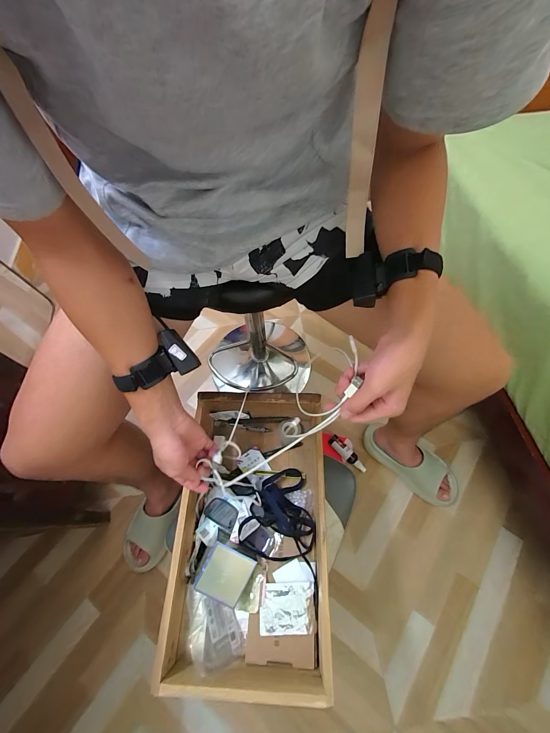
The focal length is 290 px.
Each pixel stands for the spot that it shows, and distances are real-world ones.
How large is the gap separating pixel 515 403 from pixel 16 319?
2.217m

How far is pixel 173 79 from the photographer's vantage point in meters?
0.182

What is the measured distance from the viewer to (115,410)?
0.482m

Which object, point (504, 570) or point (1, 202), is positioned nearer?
point (1, 202)

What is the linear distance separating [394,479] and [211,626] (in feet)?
2.252

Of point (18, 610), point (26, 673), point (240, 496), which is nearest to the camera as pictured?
point (240, 496)

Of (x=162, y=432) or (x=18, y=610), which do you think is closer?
(x=162, y=432)

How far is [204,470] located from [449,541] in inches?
31.88

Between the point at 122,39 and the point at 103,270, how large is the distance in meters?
0.238

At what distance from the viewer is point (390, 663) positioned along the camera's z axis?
0.744 m

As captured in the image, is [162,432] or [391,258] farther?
[162,432]

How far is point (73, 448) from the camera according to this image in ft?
1.418

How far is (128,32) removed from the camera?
15.6 centimetres

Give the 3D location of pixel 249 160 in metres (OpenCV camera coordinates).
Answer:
(-0.027, -0.223, 0.316)

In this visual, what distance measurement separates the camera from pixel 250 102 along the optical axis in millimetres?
210

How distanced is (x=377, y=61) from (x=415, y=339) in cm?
26.4

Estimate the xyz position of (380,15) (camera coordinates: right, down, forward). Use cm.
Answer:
(8.3, -27.7, 22.9)

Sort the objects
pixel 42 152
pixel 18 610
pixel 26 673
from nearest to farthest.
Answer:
pixel 42 152 → pixel 26 673 → pixel 18 610

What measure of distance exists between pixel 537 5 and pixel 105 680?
1356 millimetres

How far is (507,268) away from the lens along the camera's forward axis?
72.7cm

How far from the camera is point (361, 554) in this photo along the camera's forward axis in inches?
34.56

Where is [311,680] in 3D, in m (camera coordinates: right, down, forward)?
(0.056, 0.477, 0.442)

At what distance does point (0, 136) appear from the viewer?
0.698 feet
